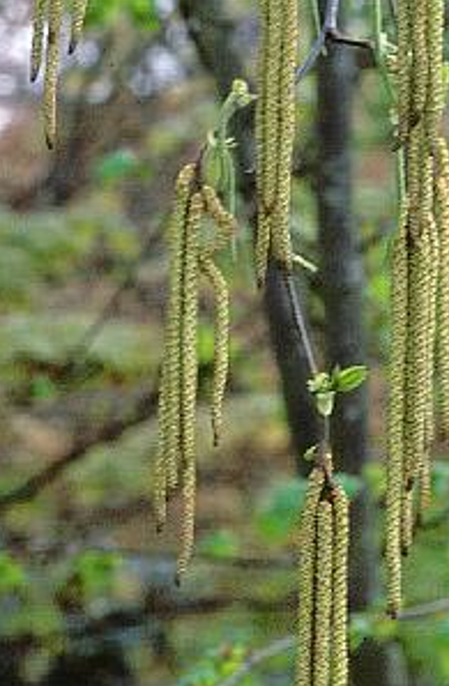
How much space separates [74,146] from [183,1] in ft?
8.19

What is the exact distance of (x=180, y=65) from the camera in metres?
5.11

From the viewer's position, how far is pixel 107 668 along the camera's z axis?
4.07m

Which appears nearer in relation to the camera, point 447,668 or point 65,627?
point 447,668

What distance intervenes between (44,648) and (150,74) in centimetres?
186

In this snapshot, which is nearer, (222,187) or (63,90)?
(222,187)

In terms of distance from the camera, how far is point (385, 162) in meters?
5.35

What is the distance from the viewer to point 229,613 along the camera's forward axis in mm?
4205

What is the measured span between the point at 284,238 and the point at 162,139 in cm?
335

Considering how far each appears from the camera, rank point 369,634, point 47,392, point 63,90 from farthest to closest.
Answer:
point 63,90, point 47,392, point 369,634

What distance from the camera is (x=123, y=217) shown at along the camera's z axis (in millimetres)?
4548

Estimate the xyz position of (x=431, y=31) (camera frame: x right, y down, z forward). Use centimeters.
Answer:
(10, -16, 91)

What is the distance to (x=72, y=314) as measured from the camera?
14.5 feet

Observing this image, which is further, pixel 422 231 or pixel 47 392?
pixel 47 392

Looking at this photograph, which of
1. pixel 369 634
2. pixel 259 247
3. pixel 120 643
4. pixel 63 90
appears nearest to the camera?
pixel 259 247

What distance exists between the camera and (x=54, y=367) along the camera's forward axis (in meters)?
3.78

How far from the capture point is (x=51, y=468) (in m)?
3.69

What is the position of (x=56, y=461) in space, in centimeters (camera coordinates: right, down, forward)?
(-34, 24, 373)

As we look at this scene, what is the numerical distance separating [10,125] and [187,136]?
1673mm

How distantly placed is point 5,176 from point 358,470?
11.6 ft

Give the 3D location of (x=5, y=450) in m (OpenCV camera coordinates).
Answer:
(-0.59, 0.29, 4.92)

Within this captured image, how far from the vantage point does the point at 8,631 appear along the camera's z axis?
150 inches

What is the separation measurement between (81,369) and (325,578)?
9.20 feet
